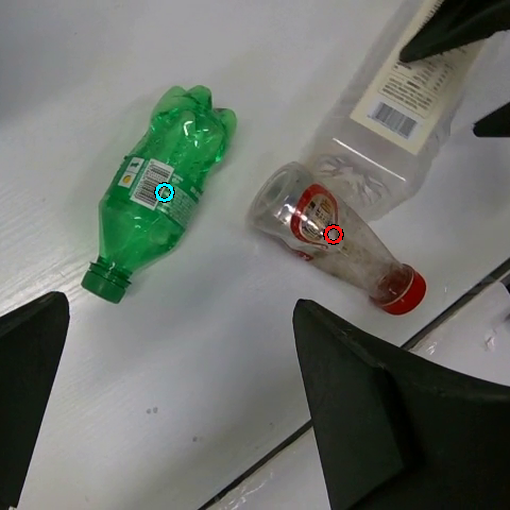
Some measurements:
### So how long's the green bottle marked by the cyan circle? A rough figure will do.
about 160 millimeters

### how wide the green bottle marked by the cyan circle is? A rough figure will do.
about 58 millimeters

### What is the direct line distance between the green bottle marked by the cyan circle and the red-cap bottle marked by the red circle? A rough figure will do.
about 121 millimeters

